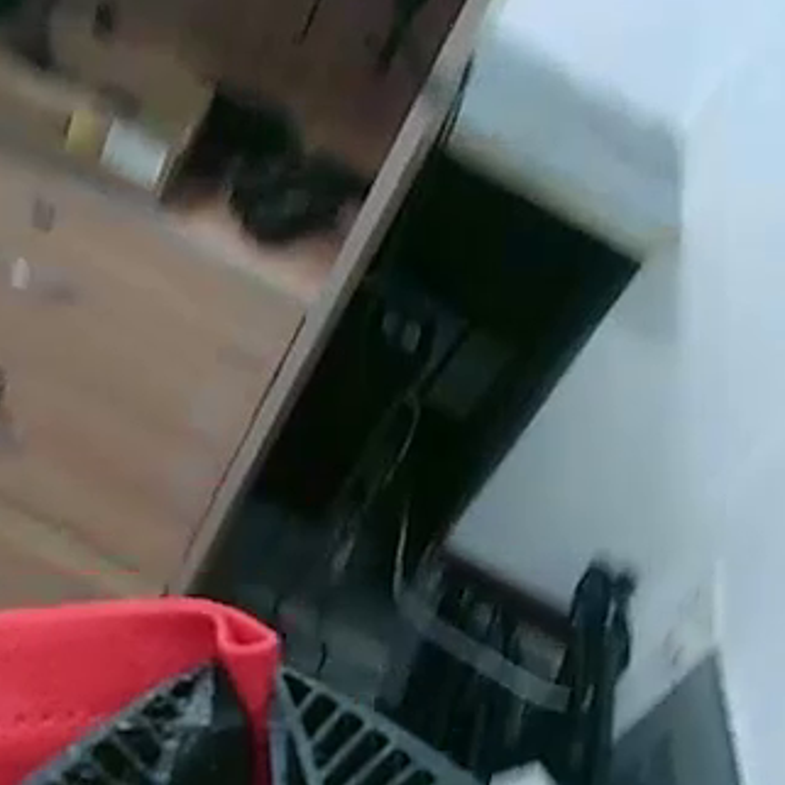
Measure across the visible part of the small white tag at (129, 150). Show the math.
Actual size ~ 4.9 cm
Endpoints: (107, 141), (163, 165)
Size in pixels = sqrt((163 - 107)**2 + (165 - 141)**2) = 61 px
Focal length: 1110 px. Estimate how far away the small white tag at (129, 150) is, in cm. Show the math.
Distance = focal length * actual size / size in pixels = 1110 * 4.9 / 61 = 89.2 cm
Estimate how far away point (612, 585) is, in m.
1.444
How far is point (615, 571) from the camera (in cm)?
149.6
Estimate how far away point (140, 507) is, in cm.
109.6
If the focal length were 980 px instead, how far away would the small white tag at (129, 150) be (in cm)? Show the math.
Distance = focal length * actual size / size in pixels = 980 * 4.9 / 61 = 78.7 cm
